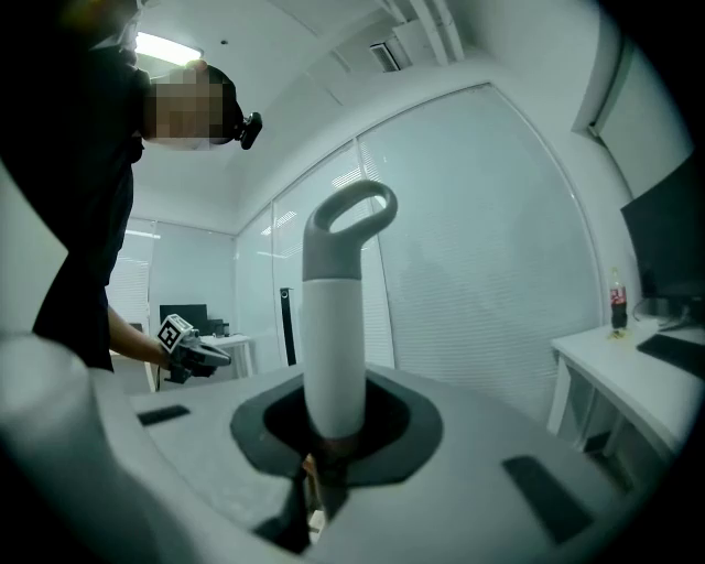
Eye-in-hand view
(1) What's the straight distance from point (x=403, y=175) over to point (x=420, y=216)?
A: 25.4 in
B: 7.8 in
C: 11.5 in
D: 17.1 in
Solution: C: 11.5 in
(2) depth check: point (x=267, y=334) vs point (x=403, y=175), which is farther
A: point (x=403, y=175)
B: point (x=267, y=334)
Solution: B: point (x=267, y=334)
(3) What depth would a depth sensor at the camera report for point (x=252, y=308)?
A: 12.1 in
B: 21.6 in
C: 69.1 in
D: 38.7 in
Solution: C: 69.1 in
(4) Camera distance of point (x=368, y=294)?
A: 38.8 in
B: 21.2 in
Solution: A: 38.8 in
